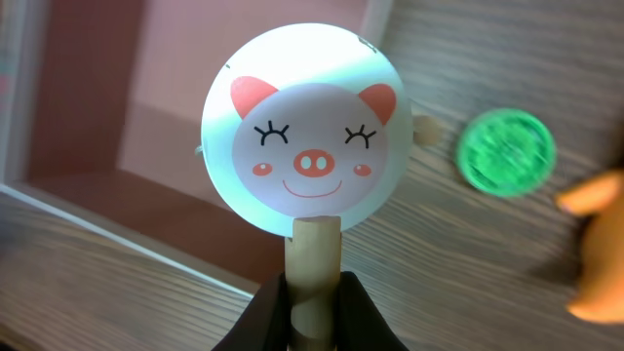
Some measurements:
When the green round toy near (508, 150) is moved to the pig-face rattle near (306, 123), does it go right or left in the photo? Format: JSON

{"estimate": "left"}

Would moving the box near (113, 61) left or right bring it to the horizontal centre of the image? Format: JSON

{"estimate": "right"}

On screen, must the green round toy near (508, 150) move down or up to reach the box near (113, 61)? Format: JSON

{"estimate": "up"}

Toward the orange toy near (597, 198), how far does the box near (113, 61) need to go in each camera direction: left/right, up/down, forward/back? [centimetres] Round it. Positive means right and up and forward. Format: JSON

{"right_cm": 32, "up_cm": -10, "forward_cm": -4}

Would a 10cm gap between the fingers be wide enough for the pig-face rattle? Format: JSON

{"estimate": true}

